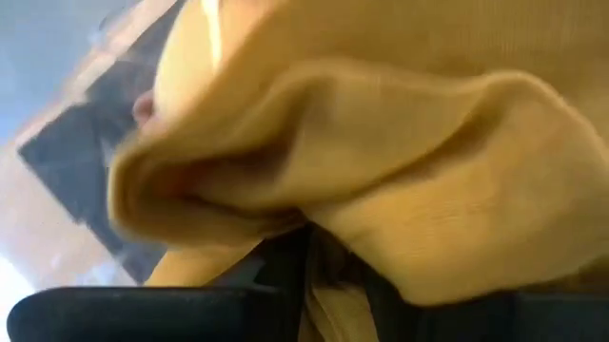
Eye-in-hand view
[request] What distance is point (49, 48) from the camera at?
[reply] Somewhere near 201 mm.
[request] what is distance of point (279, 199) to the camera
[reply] 77 mm, roughly.
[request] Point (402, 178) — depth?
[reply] I'd estimate 68 mm.
